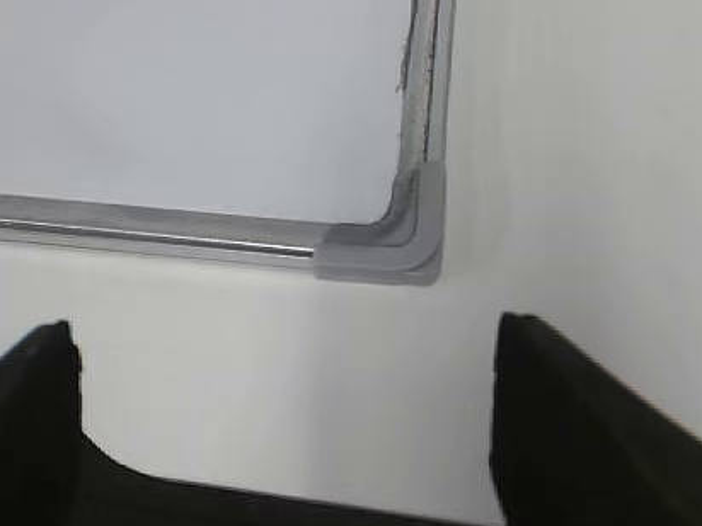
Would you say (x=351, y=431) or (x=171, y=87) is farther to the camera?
(x=171, y=87)

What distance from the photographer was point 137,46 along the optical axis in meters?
0.359

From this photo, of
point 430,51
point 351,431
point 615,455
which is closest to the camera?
point 615,455

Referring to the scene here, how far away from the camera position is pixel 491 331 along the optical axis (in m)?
0.314

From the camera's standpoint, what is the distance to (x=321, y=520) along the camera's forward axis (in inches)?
29.97

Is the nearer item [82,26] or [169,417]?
[169,417]

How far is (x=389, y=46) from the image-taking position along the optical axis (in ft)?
1.157

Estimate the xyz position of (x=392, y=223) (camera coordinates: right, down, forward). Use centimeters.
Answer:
(1.6, -1.5, 31.7)

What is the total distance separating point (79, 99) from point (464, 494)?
8.74 inches

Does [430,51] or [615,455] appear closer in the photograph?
[615,455]

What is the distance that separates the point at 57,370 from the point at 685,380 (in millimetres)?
252

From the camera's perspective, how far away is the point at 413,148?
0.330 m

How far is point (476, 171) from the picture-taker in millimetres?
337

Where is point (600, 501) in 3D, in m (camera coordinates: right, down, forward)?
(0.025, 0.023, 0.088)

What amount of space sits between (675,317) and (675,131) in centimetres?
7.7

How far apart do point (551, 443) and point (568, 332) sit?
219mm

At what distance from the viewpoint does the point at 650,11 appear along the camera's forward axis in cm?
35.9

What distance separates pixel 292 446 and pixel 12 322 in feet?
0.395

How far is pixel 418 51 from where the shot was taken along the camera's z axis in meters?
0.348

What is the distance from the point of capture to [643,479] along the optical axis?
8.2cm

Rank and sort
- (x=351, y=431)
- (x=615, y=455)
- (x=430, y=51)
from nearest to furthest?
(x=615, y=455) < (x=351, y=431) < (x=430, y=51)

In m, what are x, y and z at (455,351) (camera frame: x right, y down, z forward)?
(0.038, 0.032, 0.312)

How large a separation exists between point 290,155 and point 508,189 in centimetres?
8.8
